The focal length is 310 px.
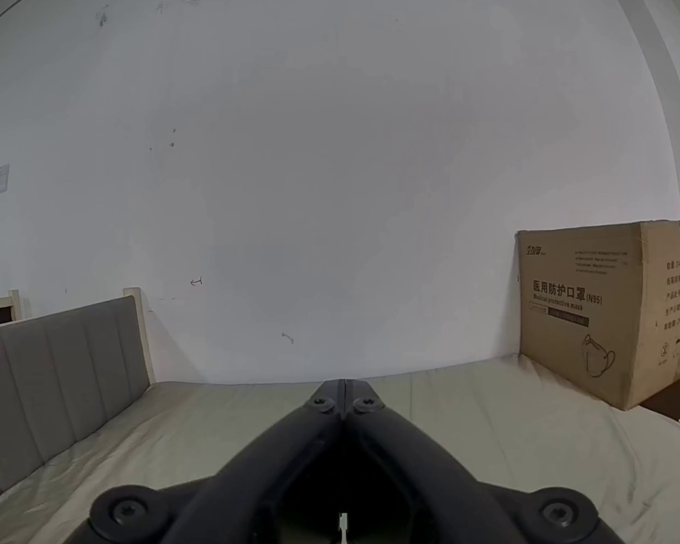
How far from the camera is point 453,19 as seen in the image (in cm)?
103.0

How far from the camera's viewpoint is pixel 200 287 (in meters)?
1.116

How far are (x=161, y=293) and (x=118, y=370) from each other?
354 mm

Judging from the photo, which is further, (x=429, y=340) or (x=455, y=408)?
(x=429, y=340)

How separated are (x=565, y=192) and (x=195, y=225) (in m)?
1.536

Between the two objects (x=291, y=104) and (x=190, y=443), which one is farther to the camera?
(x=291, y=104)

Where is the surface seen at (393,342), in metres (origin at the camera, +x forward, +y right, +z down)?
(1.140, 0.198, 0.263)

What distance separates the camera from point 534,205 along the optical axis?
1107mm

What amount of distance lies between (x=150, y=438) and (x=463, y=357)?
1.110 meters

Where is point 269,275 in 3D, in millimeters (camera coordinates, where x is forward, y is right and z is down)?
(1118, -256, 14)

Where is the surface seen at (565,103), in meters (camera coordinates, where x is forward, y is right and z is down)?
(1.058, 1.051, -0.761)

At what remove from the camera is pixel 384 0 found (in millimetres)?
1026

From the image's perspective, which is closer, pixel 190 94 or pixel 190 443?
pixel 190 443

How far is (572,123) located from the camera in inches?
42.03

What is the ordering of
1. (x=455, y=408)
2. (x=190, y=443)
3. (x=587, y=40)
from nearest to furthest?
(x=190, y=443), (x=455, y=408), (x=587, y=40)

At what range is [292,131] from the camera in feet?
3.540

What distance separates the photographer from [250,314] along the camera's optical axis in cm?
112.7

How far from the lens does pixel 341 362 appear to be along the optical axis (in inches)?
44.95

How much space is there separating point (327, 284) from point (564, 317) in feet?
2.739

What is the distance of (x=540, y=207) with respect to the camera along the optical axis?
1.107 metres

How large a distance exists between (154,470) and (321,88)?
1.328 metres

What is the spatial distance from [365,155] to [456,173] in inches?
13.90

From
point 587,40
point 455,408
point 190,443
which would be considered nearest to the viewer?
point 190,443
